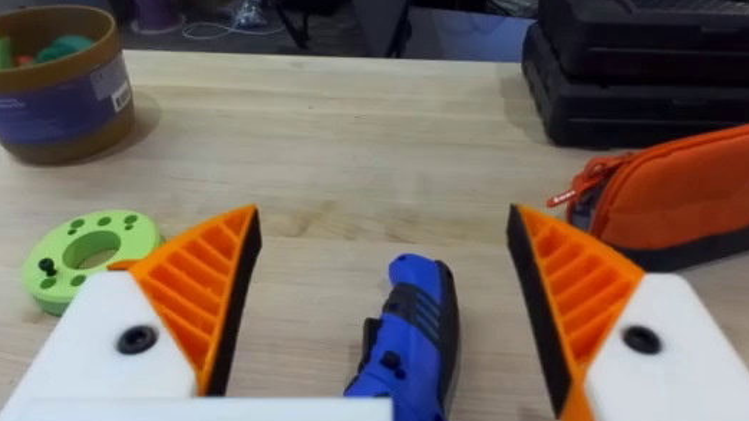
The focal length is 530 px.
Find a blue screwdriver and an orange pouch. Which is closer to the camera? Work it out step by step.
Blue screwdriver: pixel (406, 328), depth ≈ 29.5 cm
Orange pouch: pixel (722, 180), depth ≈ 34.3 cm
Compare the depths: 29.5 < 34.3
Answer: blue screwdriver
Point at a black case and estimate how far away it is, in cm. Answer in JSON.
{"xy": [679, 49], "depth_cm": 43.5}
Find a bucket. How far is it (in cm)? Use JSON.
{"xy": [40, 79], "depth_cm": 41.3}
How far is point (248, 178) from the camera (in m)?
0.457
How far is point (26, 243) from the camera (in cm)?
39.7
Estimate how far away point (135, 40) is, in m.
2.800
